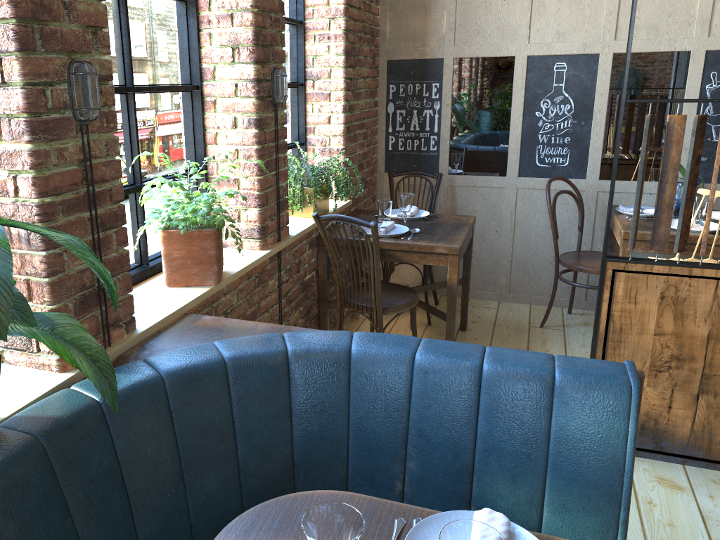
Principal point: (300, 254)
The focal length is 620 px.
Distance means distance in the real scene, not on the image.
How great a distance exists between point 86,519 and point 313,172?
216cm

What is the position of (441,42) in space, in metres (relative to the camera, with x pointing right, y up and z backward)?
(0.91, 1.39, -4.06)

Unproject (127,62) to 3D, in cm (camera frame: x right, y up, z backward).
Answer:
(-59, 65, -212)

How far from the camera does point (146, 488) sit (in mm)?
1467

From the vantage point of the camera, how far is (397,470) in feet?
5.35

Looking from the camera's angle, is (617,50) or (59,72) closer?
(59,72)

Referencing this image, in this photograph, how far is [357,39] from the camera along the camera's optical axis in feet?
12.1

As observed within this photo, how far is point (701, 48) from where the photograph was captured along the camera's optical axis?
3567mm

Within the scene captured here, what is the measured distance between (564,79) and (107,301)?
130 inches

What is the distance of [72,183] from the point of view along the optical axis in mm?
1520

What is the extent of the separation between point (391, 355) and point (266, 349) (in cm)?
33

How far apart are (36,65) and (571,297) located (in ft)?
11.8

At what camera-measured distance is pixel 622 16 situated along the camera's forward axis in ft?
12.0

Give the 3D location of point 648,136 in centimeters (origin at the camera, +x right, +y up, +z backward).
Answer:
(126, 43, -225)

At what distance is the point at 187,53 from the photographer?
249 centimetres

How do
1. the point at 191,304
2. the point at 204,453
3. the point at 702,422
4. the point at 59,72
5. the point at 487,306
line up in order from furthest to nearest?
the point at 487,306 → the point at 702,422 → the point at 191,304 → the point at 204,453 → the point at 59,72

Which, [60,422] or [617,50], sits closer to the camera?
[60,422]

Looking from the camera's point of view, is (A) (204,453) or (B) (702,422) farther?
(B) (702,422)

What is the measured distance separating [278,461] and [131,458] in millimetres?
399

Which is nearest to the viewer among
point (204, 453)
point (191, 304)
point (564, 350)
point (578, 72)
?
point (204, 453)

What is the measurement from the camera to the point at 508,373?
1.53 m

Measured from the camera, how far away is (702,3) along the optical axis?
3.51 meters

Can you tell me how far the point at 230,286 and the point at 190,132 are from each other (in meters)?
0.68
